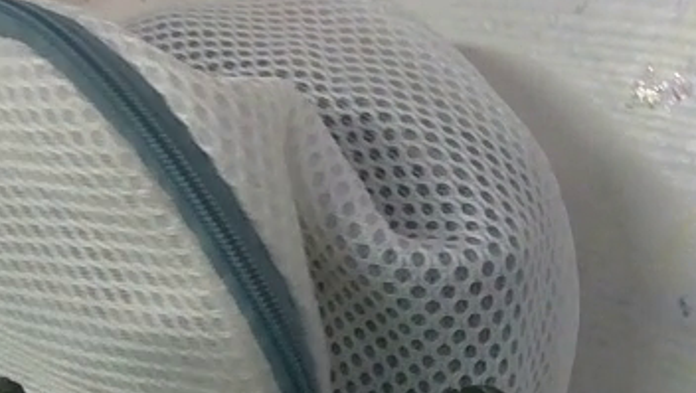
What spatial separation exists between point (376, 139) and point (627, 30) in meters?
0.08

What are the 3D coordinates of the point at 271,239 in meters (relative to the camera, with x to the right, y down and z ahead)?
(-0.013, 0.008, 0.147)

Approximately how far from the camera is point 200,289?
0.15m

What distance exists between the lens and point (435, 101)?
18.3 centimetres

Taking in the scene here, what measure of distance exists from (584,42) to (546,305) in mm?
77

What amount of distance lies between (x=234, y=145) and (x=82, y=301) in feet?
0.15

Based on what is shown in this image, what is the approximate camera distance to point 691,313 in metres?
0.20

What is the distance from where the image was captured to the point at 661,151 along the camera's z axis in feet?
0.69

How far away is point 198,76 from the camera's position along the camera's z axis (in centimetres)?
15.1

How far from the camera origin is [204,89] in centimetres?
14.9

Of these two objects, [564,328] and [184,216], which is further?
[564,328]

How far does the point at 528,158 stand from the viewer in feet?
0.61

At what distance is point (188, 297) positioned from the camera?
0.15 meters

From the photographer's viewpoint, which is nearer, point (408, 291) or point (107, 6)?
point (408, 291)

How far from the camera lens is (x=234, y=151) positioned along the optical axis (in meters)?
0.15

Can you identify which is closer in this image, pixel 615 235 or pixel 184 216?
pixel 184 216

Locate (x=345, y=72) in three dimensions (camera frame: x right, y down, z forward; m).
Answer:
(-0.001, -0.025, 0.181)

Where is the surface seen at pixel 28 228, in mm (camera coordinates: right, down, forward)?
(-63, 6, 164)

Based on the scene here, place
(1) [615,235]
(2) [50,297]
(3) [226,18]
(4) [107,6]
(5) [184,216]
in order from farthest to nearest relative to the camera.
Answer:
(4) [107,6] → (1) [615,235] → (3) [226,18] → (2) [50,297] → (5) [184,216]

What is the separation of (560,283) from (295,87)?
7.0 cm

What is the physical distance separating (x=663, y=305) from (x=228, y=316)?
11.0 centimetres

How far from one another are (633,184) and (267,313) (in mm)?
107

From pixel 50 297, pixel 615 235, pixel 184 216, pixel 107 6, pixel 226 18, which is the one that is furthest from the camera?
pixel 107 6
